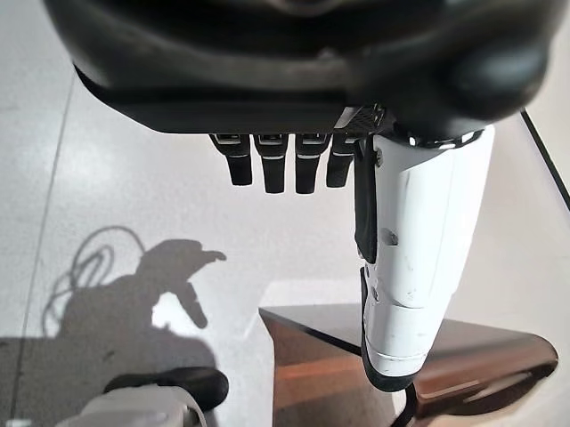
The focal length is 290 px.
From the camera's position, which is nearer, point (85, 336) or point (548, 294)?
point (85, 336)

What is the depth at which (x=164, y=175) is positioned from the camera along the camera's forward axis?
567 millimetres

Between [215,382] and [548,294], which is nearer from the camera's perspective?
[215,382]

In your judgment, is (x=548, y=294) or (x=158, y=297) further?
(x=548, y=294)

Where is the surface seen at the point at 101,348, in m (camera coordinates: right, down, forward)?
(-0.286, 0.210, 0.434)

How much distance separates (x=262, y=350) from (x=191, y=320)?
5.54 inches

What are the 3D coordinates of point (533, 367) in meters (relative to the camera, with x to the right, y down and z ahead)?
(0.276, 0.181, 0.325)

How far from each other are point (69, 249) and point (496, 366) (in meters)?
0.595

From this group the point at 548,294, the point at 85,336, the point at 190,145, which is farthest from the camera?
the point at 548,294

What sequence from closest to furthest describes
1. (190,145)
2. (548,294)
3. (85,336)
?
1. (85,336)
2. (190,145)
3. (548,294)

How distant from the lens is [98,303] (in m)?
0.450

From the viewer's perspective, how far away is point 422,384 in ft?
0.776

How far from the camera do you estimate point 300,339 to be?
0.565m

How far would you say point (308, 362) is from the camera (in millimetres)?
557

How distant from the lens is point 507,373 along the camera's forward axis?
0.299m

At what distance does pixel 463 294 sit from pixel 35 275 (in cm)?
100.1

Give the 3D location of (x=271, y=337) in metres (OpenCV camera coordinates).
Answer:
(-0.040, 0.245, 0.550)

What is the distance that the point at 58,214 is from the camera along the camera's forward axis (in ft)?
1.533

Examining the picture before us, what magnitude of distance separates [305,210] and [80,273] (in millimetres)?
447

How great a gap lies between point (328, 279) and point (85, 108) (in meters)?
0.598

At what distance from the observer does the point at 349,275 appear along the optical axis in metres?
0.679

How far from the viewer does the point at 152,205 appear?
0.537 metres

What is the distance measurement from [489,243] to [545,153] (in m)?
0.798
